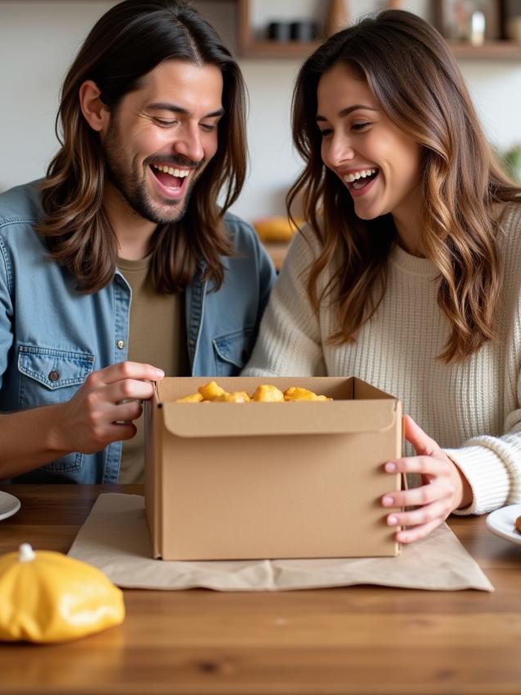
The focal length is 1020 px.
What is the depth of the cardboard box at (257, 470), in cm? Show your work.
Edge pixels: (144, 478), (400, 478)
Actual size: about 29.0 cm
Size in pixels = 400 - 144 = 256 px
Distance = focal length * actual size / size in pixels = 1020 * 29.0 / 256 = 115.5 cm
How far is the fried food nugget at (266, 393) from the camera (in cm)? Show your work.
Edge pixels: (252, 395), (284, 395)
Actual size: about 3.9 cm
Size in pixels = 284 - 252 = 32 px
Distance = focal length * actual size / size in pixels = 1020 * 3.9 / 32 = 124.3 cm
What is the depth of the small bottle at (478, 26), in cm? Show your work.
Edge pixels: (478, 10), (476, 46)
Actual size: about 12.8 cm
Size in pixels = sqrt((478 - 476)^2 + (46 - 10)^2) = 36 px
Distance = focal length * actual size / size in pixels = 1020 * 12.8 / 36 = 362.7 cm
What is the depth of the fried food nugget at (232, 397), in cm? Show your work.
Edge pixels: (218, 397), (250, 397)
Actual size: about 3.8 cm
Size in pixels = 250 - 218 = 32 px
Distance = focal length * actual size / size in pixels = 1020 * 3.8 / 32 = 121.1 cm
